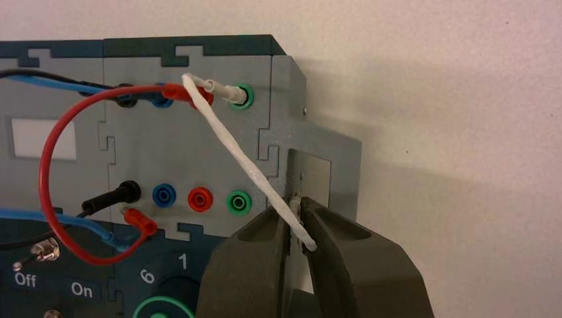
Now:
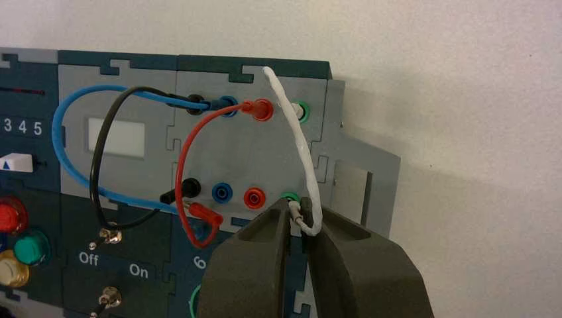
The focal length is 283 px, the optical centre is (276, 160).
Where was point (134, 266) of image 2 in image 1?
[76, 285]
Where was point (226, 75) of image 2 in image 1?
[159, 59]
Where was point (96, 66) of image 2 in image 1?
[13, 58]
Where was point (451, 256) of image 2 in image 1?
[435, 250]
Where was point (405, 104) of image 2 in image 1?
[374, 85]
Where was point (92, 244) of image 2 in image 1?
[17, 264]
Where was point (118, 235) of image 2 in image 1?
[55, 251]
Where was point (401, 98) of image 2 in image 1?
[370, 79]
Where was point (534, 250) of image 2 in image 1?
[524, 238]
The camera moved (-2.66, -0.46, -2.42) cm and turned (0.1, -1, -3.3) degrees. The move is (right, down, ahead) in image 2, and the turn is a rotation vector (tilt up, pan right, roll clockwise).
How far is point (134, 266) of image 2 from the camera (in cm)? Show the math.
Same point in image 1: (76, 285)
Lens distortion: small
With the camera's turn undone = (76, 285) rotated by (-0.1, 1, 3.3) degrees = (76, 273)
Parallax in x = 76 - 134 = -58 px
Pixels from centre = 76 - 276 = -200 px
Depth = (focal length · move right - pixels from centre · move ahead) / parallax = (283 · (-2.66) - (-200) · (-2.42)) / (-58) = (-752.78 - 484) / (-58) = -1236.78 / (-58) = 21.3 cm
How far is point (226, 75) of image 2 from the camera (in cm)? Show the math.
Same point in image 1: (159, 59)
Lens distortion: small
With the camera's turn undone = (159, 59) rotated by (-0.1, 1, 3.3) degrees = (171, 54)
Parallax in x = 171 - 226 = -55 px
Pixels from centre = 171 - 276 = -105 px
Depth = (focal length · move right - pixels from centre · move ahead) / parallax = (283 · (-2.66) - (-105) · (-2.42)) / (-55) = (-752.78 - 254.1) / (-55) = -1006.88 / (-55) = 18.3 cm
